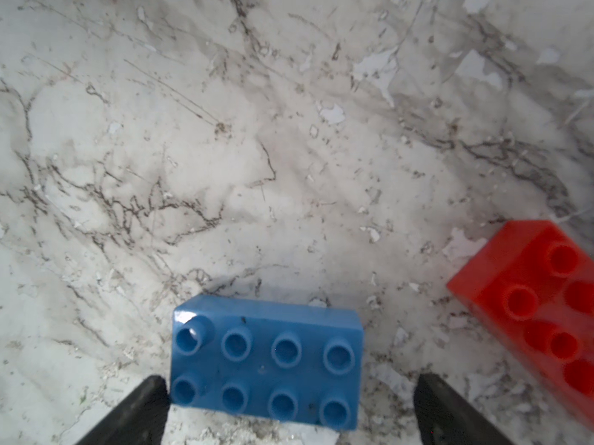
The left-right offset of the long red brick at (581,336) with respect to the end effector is 0.089 m to the right.
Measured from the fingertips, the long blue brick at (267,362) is 0.015 m away.
